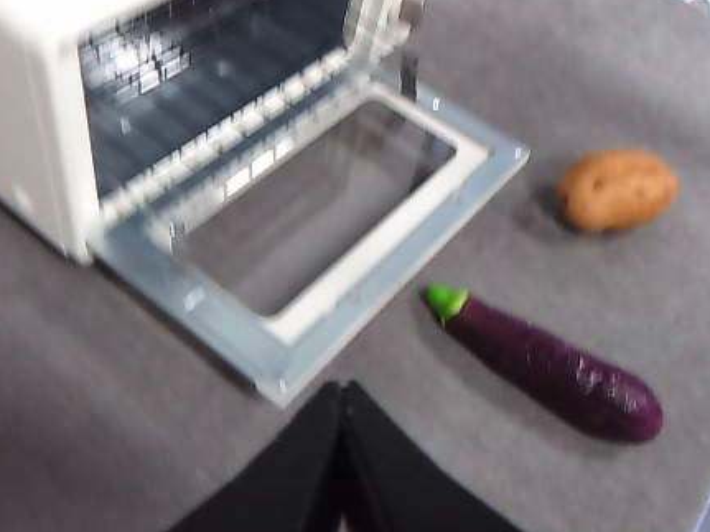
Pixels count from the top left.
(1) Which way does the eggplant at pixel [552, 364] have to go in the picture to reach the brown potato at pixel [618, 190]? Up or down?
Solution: up
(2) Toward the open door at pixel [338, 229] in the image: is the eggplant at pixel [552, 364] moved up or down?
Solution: up
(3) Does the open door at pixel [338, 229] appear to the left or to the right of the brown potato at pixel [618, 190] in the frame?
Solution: left
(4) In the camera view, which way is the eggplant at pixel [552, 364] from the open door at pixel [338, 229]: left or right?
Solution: right
